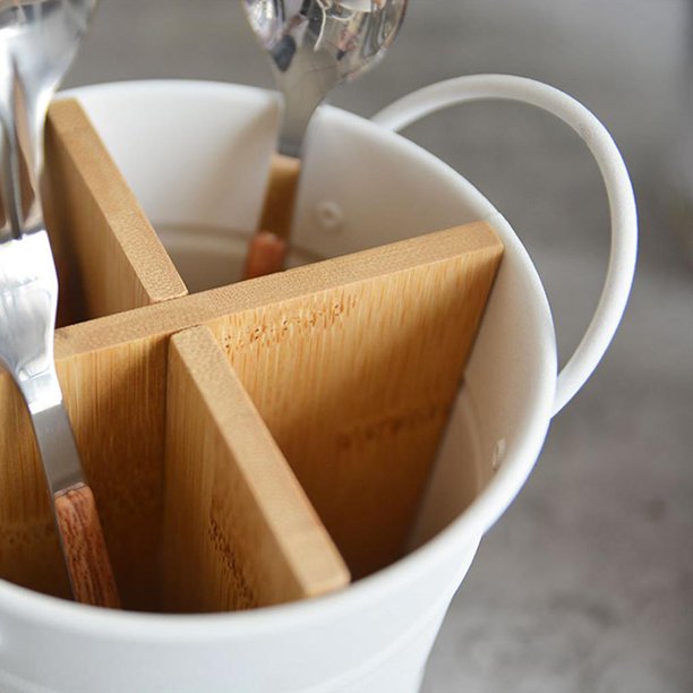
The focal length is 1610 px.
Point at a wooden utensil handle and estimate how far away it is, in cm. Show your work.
Position in the image: (274, 219)
Endpoints: (261, 275), (290, 156)
Apparent span = sqrt((290 - 261)**2 + (275 - 156)**2) = 122 px
Physical span ~ 2.6 cm
Depth = focal length * physical span / apparent span = 1610 * 2.6 / 122 = 34.3 cm
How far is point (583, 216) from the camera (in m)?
0.447
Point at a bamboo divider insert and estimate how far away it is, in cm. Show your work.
Position in the image: (100, 225)
Endpoints: (57, 101), (129, 309)
Apparent span = sqrt((129 - 57)**2 + (309 - 101)**2) = 220 px
Physical span ~ 4.3 cm
Depth = focal length * physical span / apparent span = 1610 * 4.3 / 220 = 31.5 cm
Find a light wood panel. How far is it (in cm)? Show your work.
Position in the image: (233, 497)
Endpoints: (184, 332), (265, 604)
Apparent span = sqrt((265 - 184)**2 + (604 - 332)**2) = 284 px
Physical span ~ 4.8 cm
Depth = focal length * physical span / apparent span = 1610 * 4.8 / 284 = 27.2 cm
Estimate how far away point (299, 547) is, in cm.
25.0
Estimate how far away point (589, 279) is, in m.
0.429
